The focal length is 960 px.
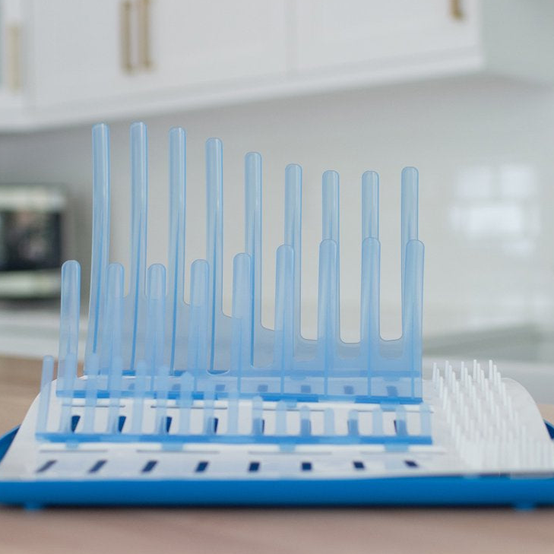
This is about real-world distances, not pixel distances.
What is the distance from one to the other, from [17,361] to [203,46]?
126 cm

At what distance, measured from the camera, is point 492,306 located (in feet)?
7.48

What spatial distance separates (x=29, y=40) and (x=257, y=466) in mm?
2437

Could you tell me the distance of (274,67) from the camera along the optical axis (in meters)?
2.13

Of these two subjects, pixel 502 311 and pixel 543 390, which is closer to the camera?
pixel 543 390

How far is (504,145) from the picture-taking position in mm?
2247

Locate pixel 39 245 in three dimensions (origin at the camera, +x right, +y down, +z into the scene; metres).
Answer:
(-0.67, -0.09, 2.71)

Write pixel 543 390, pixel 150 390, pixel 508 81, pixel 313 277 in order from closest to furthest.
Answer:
pixel 150 390 < pixel 543 390 < pixel 508 81 < pixel 313 277

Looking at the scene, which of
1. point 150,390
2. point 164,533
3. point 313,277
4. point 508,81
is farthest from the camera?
point 313,277

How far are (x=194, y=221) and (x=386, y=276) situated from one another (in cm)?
61

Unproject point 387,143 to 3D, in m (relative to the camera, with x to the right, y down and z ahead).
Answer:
(0.28, -0.34, 2.44)

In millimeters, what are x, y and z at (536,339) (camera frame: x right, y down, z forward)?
(539, 130, 1991)

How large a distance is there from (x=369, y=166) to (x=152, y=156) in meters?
0.75

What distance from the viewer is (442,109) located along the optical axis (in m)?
2.33

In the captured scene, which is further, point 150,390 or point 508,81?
point 508,81

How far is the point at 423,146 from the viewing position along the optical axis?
7.80 feet

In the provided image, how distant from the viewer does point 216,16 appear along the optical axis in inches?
87.8

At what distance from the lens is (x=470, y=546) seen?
0.40m

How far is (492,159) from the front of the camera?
7.45 feet

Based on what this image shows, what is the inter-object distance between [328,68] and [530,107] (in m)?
0.50

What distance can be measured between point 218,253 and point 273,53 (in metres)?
1.62

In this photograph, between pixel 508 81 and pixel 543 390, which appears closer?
pixel 543 390

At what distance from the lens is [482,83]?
2.26 meters
